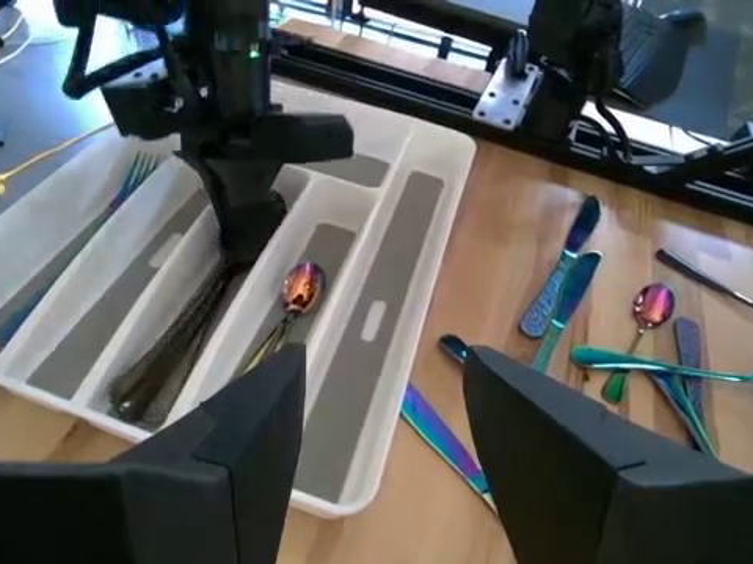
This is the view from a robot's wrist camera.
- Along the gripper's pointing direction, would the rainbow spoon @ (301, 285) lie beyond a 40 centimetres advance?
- no
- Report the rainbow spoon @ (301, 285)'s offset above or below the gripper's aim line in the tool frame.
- down by 7.3 centimetres
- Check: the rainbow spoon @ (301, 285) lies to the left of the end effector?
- yes
